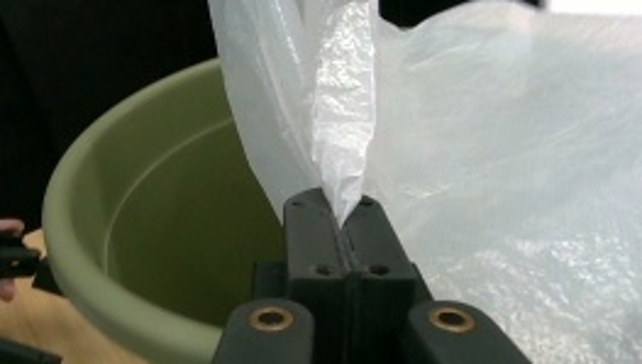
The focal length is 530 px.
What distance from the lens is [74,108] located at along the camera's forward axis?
1155 mm

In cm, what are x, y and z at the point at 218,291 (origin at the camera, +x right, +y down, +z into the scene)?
(-5.4, 5.7, 27.1)

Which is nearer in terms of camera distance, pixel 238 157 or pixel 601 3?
pixel 238 157

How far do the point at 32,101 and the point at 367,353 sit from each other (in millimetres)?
1206

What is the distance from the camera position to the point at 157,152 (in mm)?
236

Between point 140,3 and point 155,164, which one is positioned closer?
point 155,164

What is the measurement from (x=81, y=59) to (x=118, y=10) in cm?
13.3

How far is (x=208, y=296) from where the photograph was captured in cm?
26.6

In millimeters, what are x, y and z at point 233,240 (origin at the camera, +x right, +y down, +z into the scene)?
(-46, 31, 276)

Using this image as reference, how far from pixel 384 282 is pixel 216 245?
0.203 meters

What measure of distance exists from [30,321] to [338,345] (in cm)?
40.0

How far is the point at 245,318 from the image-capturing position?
0.069 metres

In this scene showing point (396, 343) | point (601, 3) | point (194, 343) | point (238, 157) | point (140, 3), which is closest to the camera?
point (396, 343)

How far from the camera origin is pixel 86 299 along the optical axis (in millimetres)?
122

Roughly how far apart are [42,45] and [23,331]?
86.1cm

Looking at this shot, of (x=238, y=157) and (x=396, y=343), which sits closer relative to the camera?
(x=396, y=343)

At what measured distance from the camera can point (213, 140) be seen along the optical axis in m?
0.263

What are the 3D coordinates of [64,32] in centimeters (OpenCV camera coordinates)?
(-53.8, -31.3, 108.5)

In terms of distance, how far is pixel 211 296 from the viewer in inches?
10.50

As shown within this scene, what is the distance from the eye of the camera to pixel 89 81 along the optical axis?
115.5 centimetres

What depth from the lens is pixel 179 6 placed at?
1220 mm

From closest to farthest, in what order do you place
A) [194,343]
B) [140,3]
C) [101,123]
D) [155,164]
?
[194,343] < [101,123] < [155,164] < [140,3]

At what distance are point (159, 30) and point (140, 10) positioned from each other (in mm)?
63
